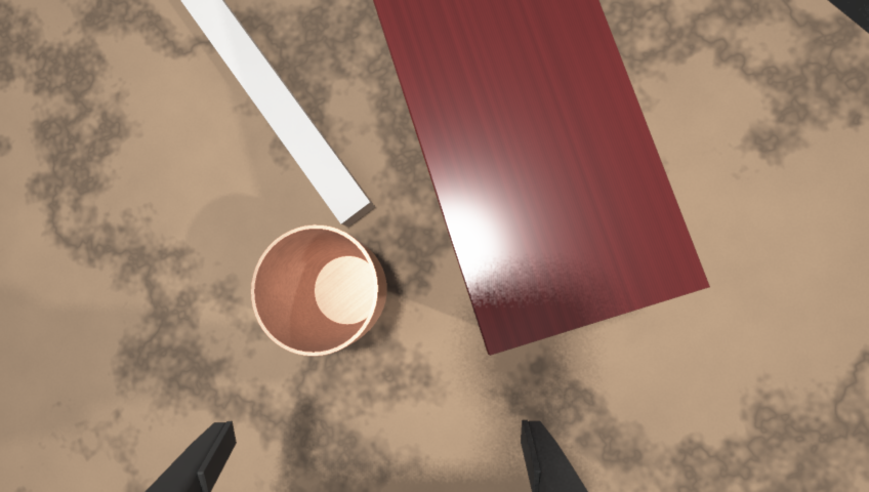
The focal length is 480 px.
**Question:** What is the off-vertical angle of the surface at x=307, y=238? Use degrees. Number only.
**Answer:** 4

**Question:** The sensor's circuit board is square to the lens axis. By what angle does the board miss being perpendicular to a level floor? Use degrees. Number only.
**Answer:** 82

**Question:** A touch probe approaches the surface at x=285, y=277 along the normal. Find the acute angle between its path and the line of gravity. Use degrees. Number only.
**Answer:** 82

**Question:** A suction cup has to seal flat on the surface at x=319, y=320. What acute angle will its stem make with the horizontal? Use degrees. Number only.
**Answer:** 18

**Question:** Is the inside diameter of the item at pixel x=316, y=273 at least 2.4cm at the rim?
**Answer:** yep

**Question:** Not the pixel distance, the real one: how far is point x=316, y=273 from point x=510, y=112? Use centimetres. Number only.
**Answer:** 12.9

